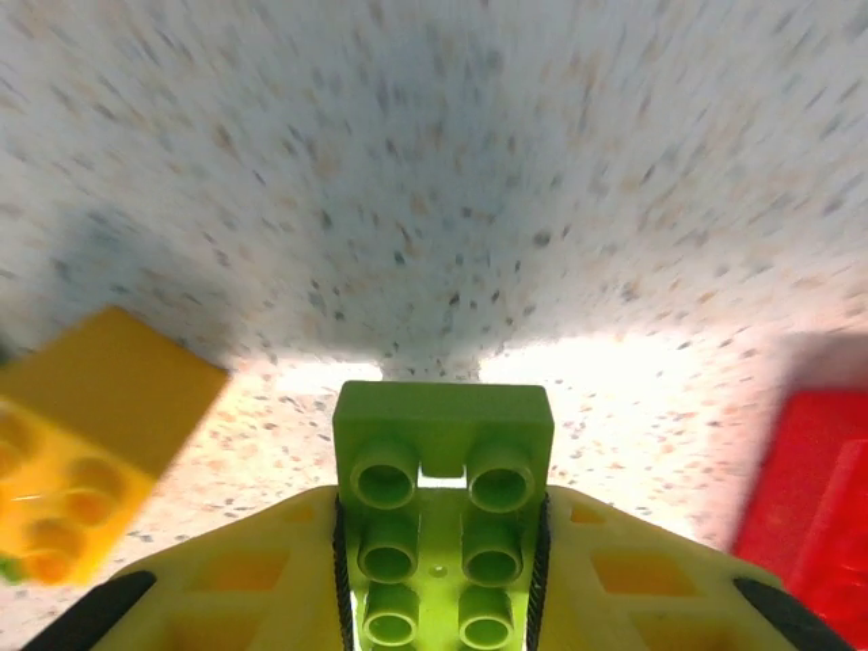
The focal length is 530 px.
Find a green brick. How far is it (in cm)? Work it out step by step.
Pixel: (438, 556)
Edges: (346, 516), (537, 516)
Span in pixels = 537 - 346 = 191 px
Actual span ~ 2.9 cm
Depth = focal length * actual span / span in pixels = 530 * 2.9 / 191 = 8.0 cm
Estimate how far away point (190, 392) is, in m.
0.111
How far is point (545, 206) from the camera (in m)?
0.111
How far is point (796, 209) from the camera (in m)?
0.112
